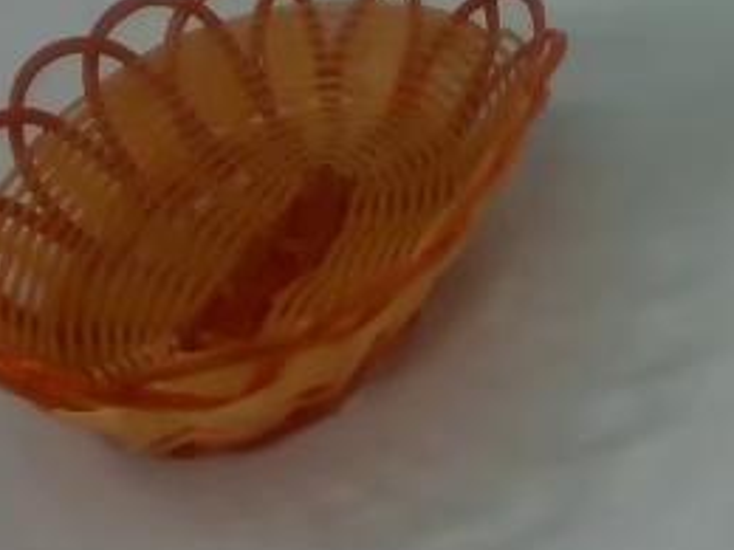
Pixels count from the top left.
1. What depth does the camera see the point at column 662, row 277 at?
The point at column 662, row 277 has a depth from the camera of 38.0 cm.
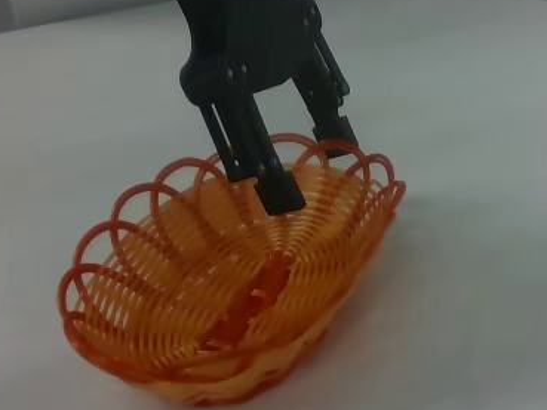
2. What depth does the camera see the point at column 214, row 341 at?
The point at column 214, row 341 has a depth from the camera of 35.5 cm.
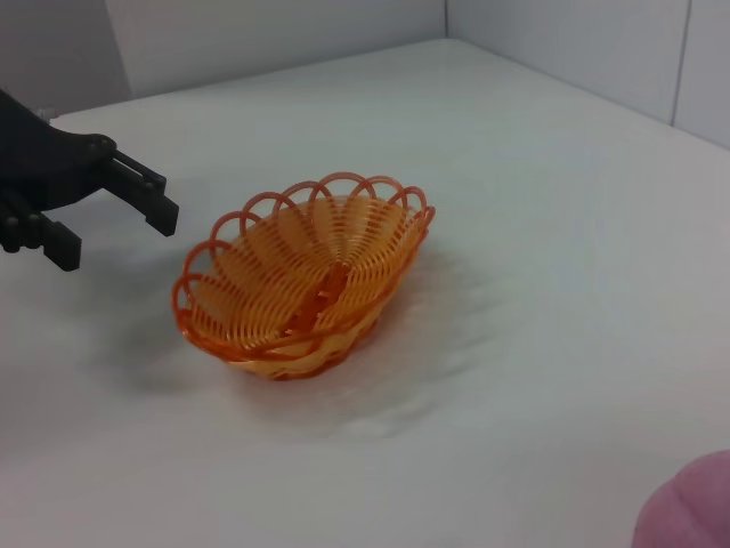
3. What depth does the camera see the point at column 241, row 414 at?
The point at column 241, row 414 has a depth from the camera of 32.6 cm.
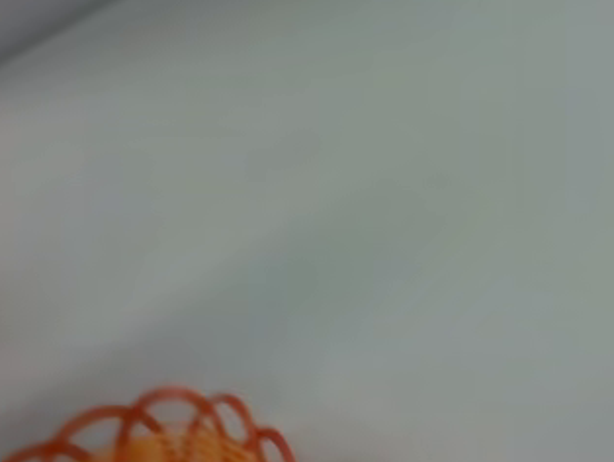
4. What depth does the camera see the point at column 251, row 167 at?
The point at column 251, row 167 has a depth from the camera of 57.8 cm.
